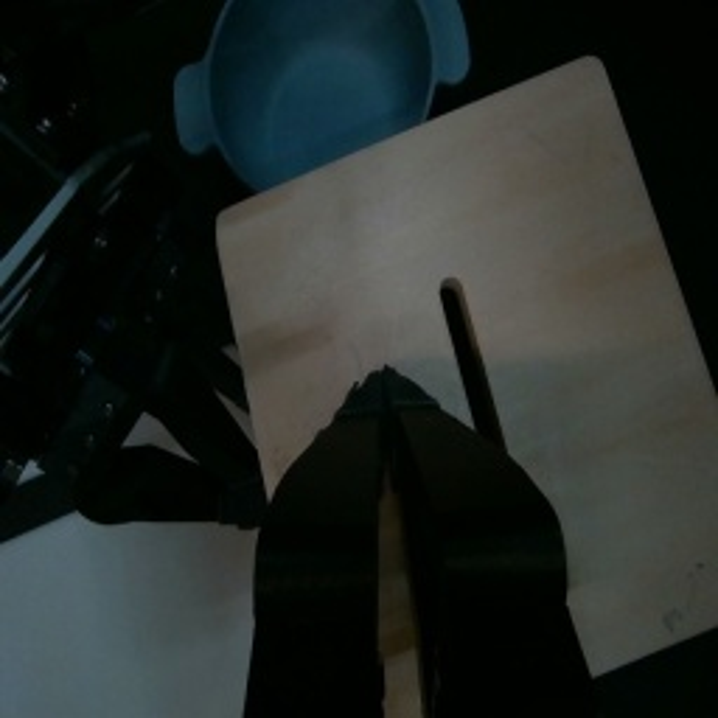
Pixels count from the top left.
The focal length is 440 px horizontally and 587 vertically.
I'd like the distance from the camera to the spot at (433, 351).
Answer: 13.4 centimeters
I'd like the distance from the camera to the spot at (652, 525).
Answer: 13.0 centimeters
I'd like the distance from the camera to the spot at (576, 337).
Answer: 13.4 centimeters
